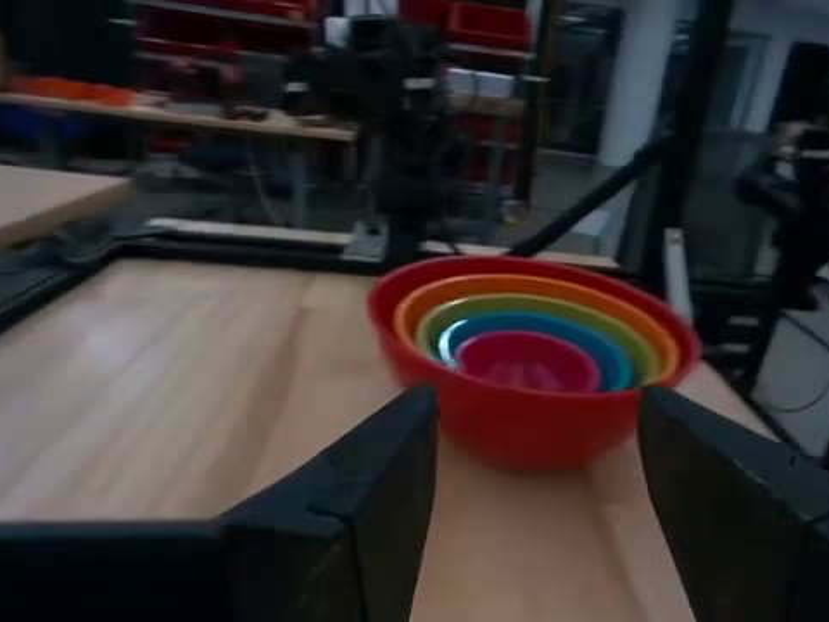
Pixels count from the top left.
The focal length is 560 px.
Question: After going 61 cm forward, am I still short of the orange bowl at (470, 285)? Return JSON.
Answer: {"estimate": false}

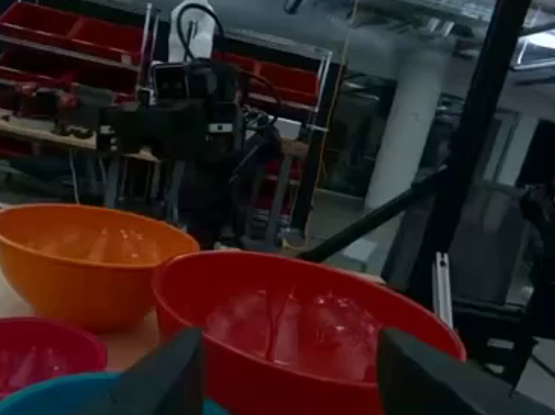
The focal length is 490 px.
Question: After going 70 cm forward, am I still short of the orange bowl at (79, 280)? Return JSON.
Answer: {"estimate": false}

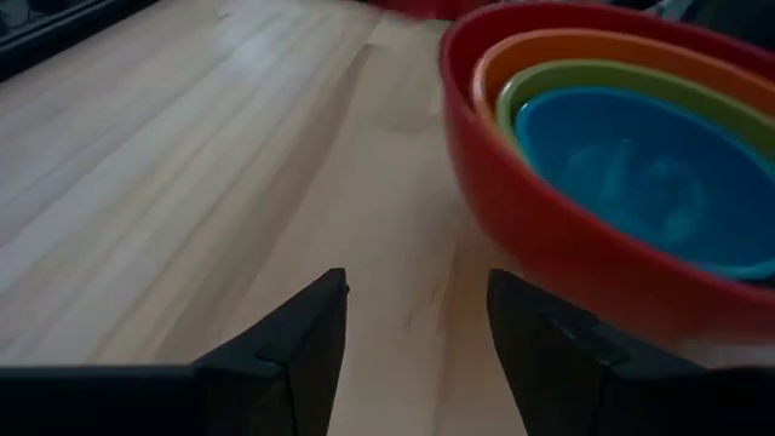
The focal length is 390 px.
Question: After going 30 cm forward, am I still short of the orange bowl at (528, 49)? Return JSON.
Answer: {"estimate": false}

